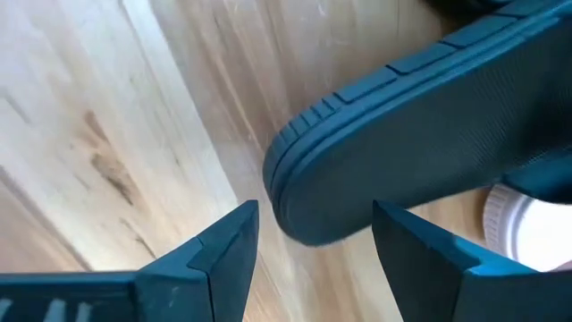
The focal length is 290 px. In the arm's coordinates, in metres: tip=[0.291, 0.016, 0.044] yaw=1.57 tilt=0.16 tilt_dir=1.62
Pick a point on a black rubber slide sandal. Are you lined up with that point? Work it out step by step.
Black rubber slide sandal: pixel (407, 133)
Where the gripper would land: (310, 193)
Gap right in the picture ≈ 0.042 m
Gap up in the picture ≈ 0.024 m
Picture right, in the arm's axes = (cos(yaw), sin(yaw)) = (cos(1.57), sin(1.57)) = (0.001, 1.000)
Picture up, in the arm's axes = (-sin(yaw), cos(yaw)) = (-1.000, 0.001)
Move = gap right × picture right + gap up × picture up = 0.042 × (0.001, 1.000) + 0.024 × (-1.000, 0.001) = (-0.024, 0.042) m
New position = tip + move = (0.291, 0.016) + (-0.024, 0.042) = (0.267, 0.058) m
Distance to move = √((-0.024)² + 0.042²) = 0.048 m
Lined up (within 0.02 m)? 0.048 ≥ 0.02, so no
